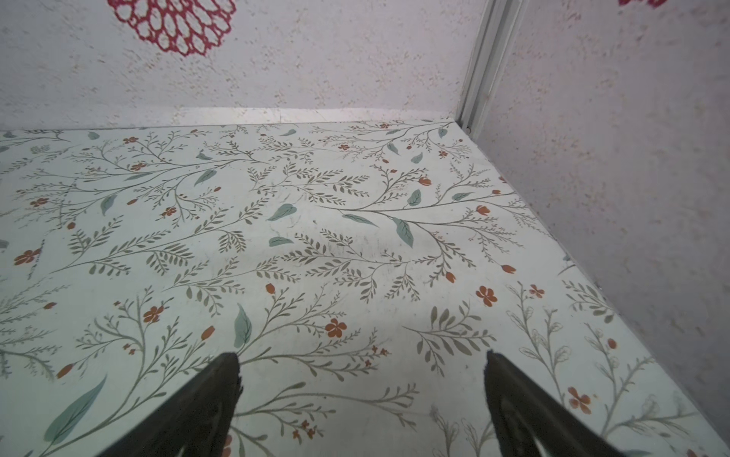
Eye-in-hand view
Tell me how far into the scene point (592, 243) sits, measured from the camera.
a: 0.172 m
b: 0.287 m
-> b
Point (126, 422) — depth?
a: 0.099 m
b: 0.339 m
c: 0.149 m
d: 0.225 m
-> c
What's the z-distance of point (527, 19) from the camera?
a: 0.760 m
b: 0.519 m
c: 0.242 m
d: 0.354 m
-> d
